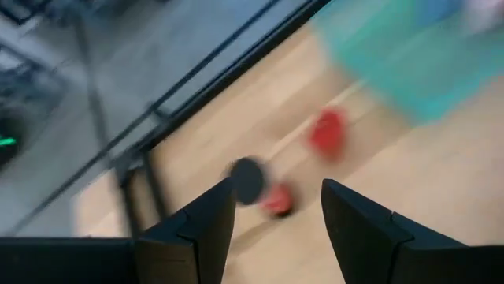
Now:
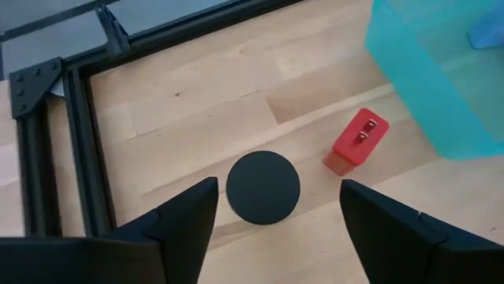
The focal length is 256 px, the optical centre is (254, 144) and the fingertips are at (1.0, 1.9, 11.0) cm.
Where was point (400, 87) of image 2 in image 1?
[362, 83]
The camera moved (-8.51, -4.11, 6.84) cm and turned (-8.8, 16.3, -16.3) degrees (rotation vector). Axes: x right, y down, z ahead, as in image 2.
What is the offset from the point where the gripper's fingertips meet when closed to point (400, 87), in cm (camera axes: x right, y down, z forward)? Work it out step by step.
Same point in image 1: (362, 83)
Lens distortion: small
Corrected for the turn = (362, 83) rotated by (8.8, -16.3, 16.3) degrees = (304, 69)
Parallax in x = 304 - 400 = -96 px
Pixels from centre = 304 - 254 = 50 px
Depth = (focal length · move right - pixels from centre · move ahead) / parallax = (256 · (-8.51) - 50 · 6.84) / (-96) = (-2178.56 - 342) / (-96) = -2520.56 / (-96) = 26.3 cm
Right of the camera ≈ 15.2 cm
Down from the camera ≈ -5.9 cm
From the fingertips = (right, down, depth) - fingertips = (15.2, -5.9, 26.3) - (1.0, 1.9, 11.0) = (14.2, -7.8, 15.3) cm
Would closing now pinch that exact spot? no
